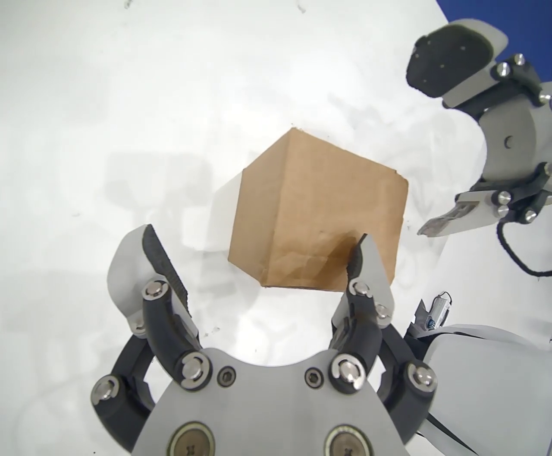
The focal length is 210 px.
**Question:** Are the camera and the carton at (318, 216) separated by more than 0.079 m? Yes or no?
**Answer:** yes

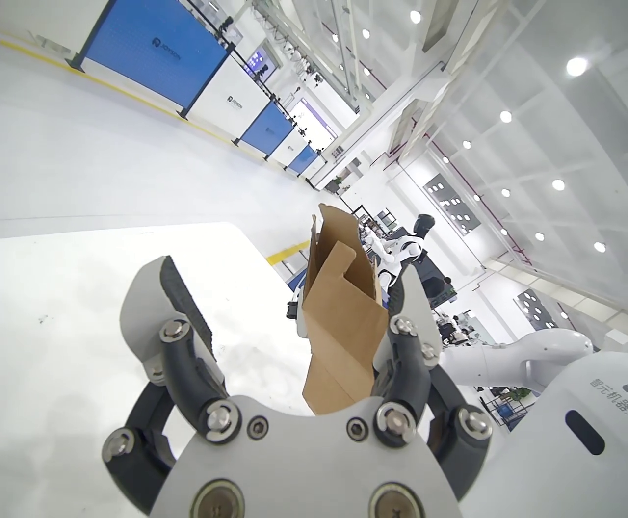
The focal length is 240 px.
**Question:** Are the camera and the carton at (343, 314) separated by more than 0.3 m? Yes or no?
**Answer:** no

